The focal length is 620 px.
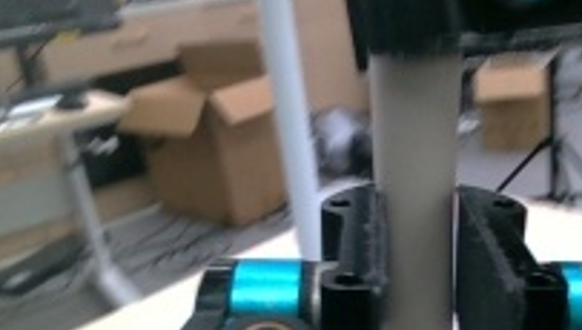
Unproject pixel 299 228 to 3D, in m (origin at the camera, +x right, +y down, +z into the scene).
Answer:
(0.007, 0.040, 0.394)

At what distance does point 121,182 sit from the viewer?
8.934ft

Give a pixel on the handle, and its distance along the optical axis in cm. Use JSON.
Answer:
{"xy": [411, 299], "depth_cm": 9.2}

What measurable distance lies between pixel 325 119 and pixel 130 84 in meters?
0.827

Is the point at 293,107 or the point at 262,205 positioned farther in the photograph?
the point at 262,205

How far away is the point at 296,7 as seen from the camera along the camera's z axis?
321.8 cm

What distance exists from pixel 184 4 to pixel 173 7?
0.201 feet

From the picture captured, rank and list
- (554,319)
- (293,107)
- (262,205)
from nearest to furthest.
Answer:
1. (554,319)
2. (293,107)
3. (262,205)

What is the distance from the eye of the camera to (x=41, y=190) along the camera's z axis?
6.565 feet

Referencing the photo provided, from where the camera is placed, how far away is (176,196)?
2625mm

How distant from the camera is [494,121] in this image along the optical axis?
274.1 cm

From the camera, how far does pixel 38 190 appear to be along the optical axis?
199.8 centimetres

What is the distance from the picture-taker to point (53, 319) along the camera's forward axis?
1.964 m

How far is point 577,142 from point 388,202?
3.001 m

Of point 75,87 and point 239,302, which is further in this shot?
point 75,87

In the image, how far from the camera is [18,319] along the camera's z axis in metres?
2.009

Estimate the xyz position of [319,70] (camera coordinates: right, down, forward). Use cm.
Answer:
(16.3, -49.3, 333.5)

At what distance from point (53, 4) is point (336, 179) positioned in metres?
1.291
